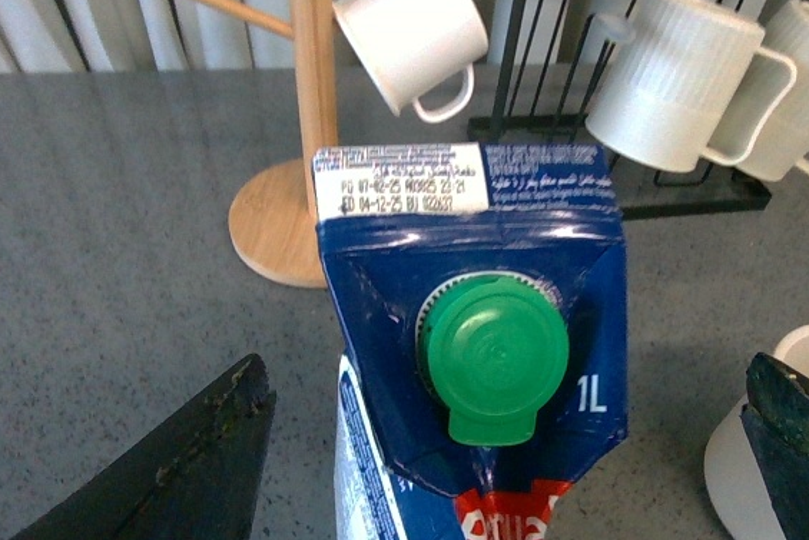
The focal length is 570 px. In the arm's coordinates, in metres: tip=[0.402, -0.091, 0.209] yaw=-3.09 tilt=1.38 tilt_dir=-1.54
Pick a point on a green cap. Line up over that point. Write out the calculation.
Green cap: pixel (493, 354)
Where the gripper would land: (485, 403)
Offset right in the picture ~ 0.000 m
Offset up in the picture ~ 0.007 m
Picture right, in the arm's axes = (cos(yaw), sin(yaw)) = (cos(-3.09), sin(-3.09)) = (-0.999, -0.052)
Picture up, in the arm's axes = (-sin(yaw), cos(yaw)) = (0.052, -0.999)
Move = offset right * picture right + offset up * picture up = 0.000 * (-0.999, -0.052) + 0.007 * (0.052, -0.999) = (0.000, -0.007) m
New position = tip + move = (0.402, -0.091) + (0.000, -0.007) = (0.402, -0.098) m
Distance to move = sqrt(0.000**2 + (-0.007)**2) = 0.007 m
Already lined up (within 0.02 m)? 0.007 < 0.02, so yes
